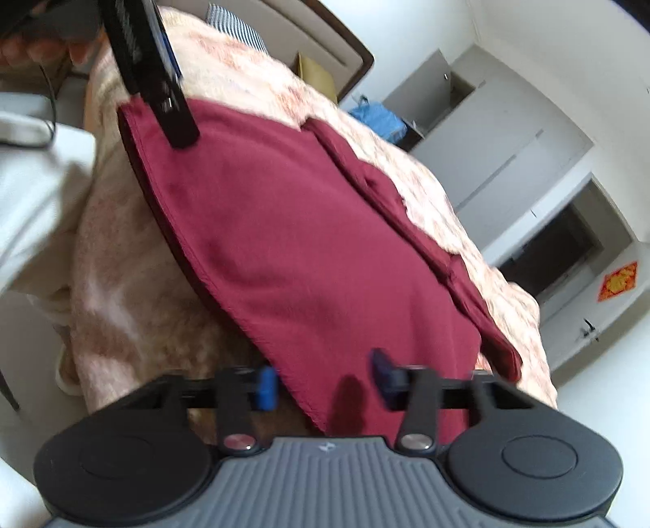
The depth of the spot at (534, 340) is 73 cm.
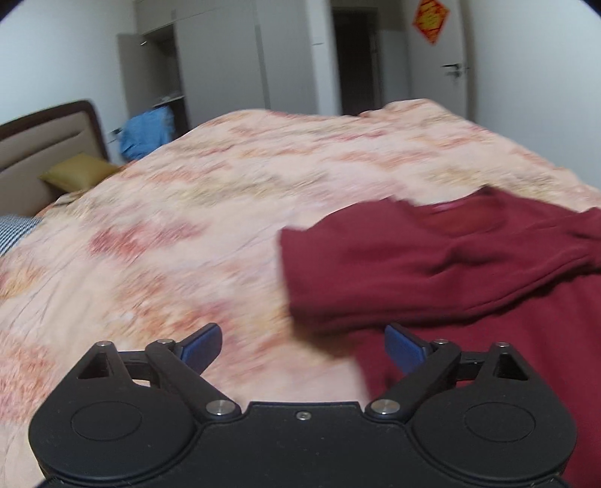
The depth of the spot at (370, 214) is 35 cm.
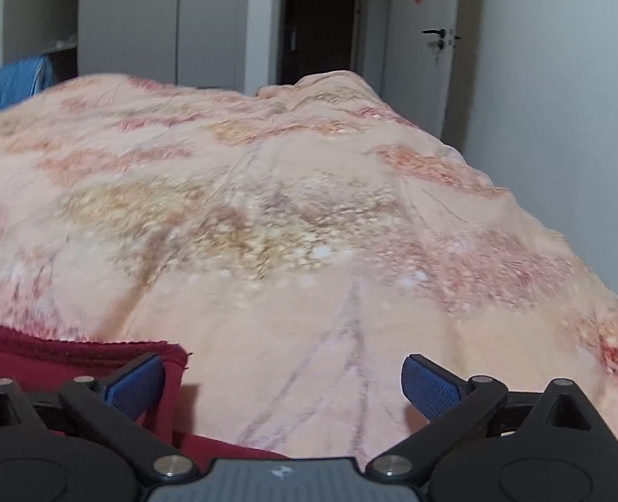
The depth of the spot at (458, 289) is 23 cm.
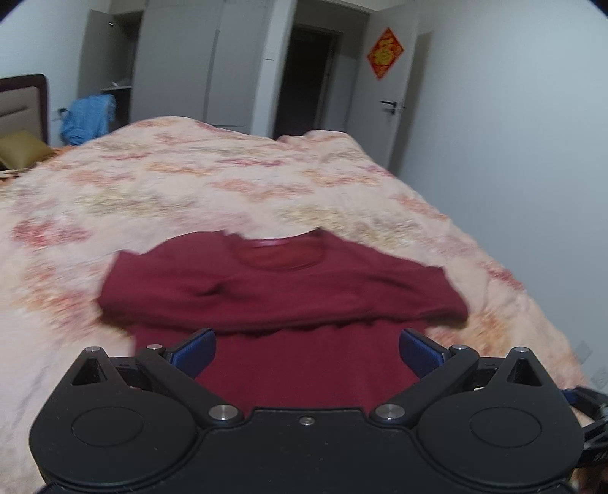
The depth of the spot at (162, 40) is 185 cm.
